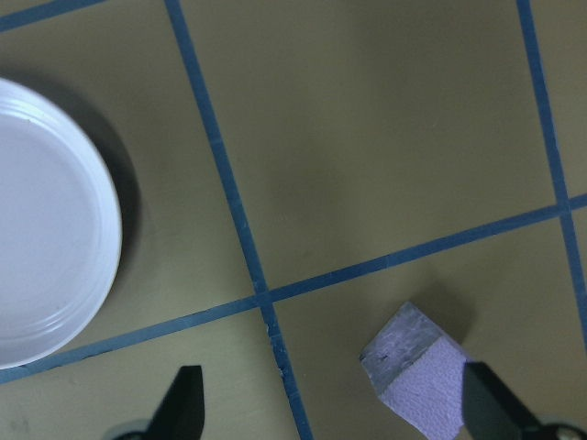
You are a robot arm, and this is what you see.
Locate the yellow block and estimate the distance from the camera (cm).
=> I can't answer that: there isn't a yellow block in the photo.
what depth is the lavender-purple block at
=> Looks like 26.9cm.
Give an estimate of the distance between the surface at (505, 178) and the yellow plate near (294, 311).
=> This image doesn't seem to have a yellow plate in it.
